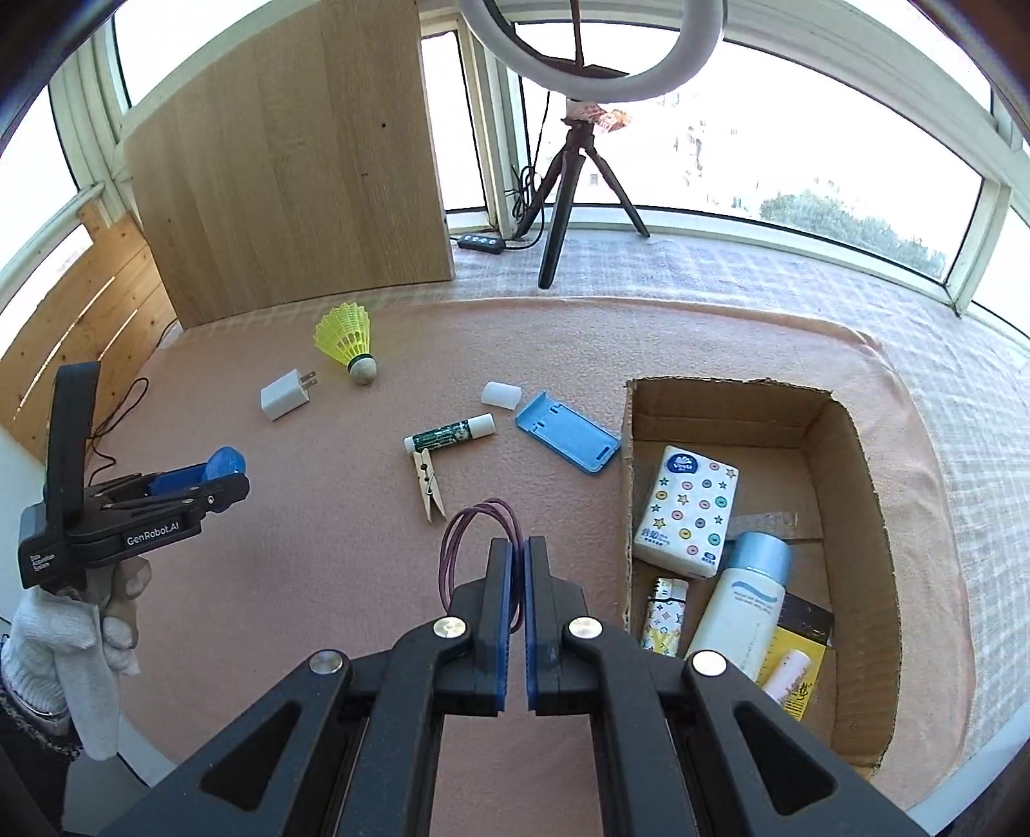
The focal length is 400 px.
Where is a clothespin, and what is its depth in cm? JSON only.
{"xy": [423, 466], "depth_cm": 29.1}
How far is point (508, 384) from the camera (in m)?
0.339
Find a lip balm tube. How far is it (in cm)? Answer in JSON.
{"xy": [481, 425], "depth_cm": 30.1}
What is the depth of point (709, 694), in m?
0.055
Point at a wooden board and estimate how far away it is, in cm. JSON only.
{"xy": [284, 176], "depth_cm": 34.3}
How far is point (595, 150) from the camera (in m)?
0.343
